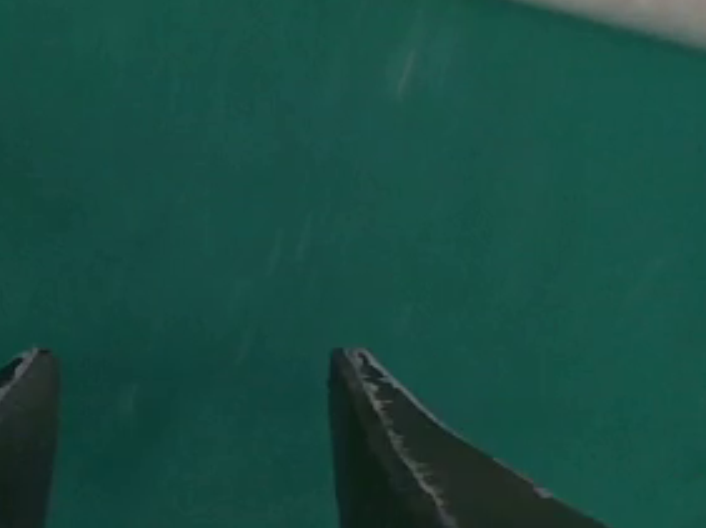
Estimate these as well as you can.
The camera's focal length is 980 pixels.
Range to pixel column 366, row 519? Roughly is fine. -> 0.11 m
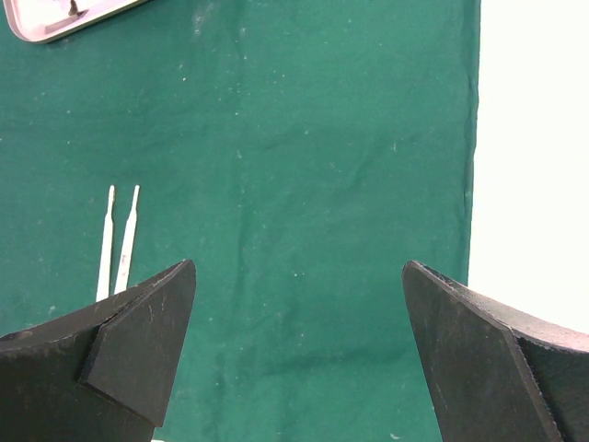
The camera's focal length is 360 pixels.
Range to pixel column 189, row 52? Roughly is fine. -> 0.32 m
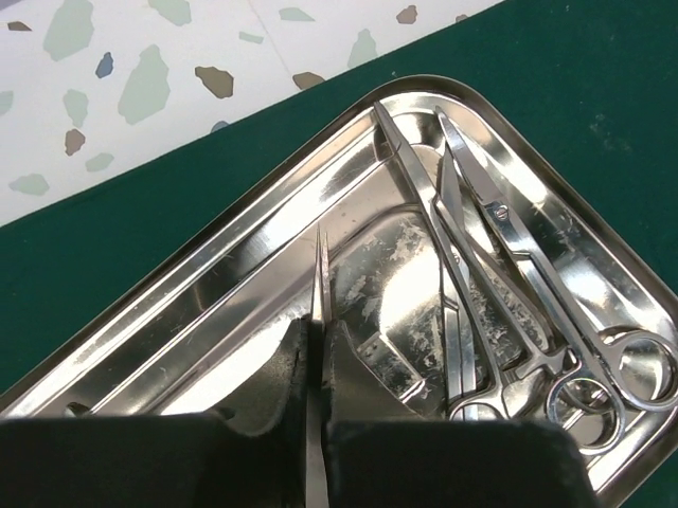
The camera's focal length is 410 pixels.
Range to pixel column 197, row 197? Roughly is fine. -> 0.16 m
